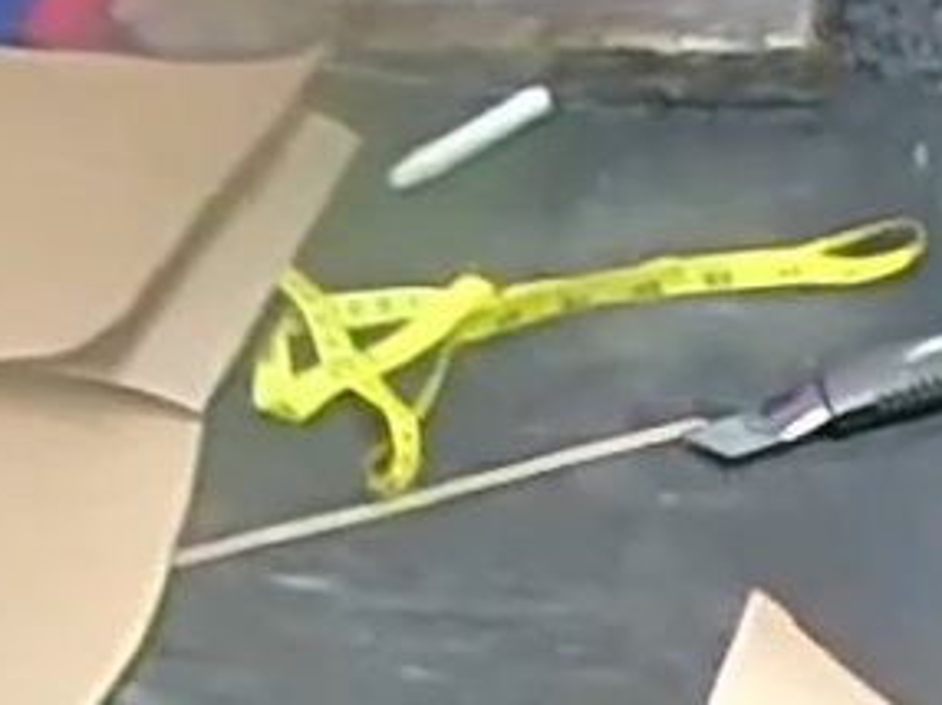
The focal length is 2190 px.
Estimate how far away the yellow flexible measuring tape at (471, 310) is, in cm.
77.3
